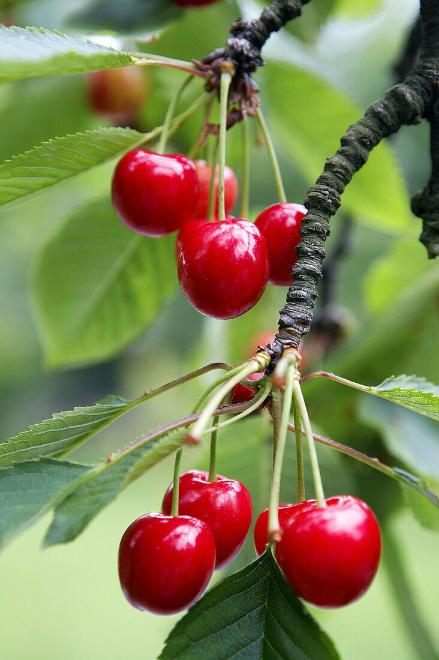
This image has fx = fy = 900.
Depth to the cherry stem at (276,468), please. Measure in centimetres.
17.9
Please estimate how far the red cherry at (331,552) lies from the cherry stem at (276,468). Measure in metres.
0.019
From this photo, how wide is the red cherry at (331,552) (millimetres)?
22
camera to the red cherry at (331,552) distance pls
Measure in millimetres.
172
